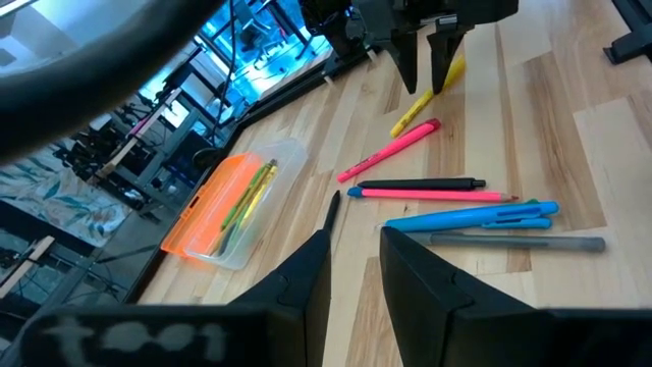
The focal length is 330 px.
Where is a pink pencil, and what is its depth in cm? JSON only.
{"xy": [431, 125], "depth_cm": 36.1}
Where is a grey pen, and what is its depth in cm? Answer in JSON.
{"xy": [431, 239], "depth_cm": 26.6}
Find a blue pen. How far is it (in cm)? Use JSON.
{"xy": [514, 215], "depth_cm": 23.1}
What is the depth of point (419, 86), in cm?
44.6
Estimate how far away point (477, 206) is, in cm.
26.6
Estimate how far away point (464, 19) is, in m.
0.311
